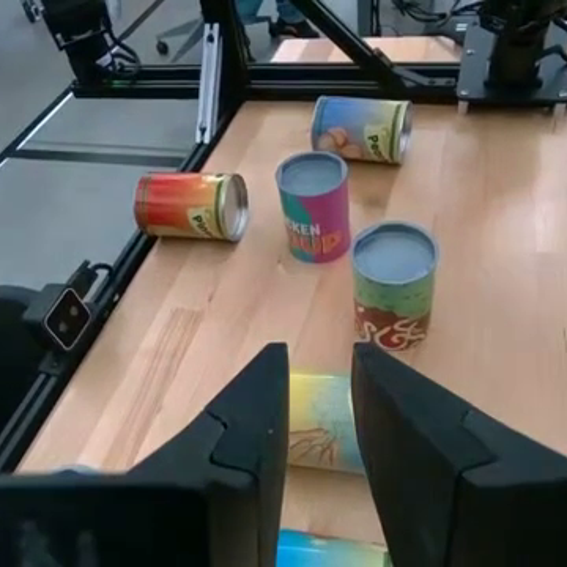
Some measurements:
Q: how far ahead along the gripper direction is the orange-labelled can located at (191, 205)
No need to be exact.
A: The orange-labelled can located at (191, 205): 40 cm.
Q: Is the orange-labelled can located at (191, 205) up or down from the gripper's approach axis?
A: To aim directly at the orange-labelled can located at (191, 205), the end effector must shift, in its own frame, down.
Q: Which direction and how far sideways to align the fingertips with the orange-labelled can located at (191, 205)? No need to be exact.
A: Roughly 9 cm left for the orange-labelled can located at (191, 205).
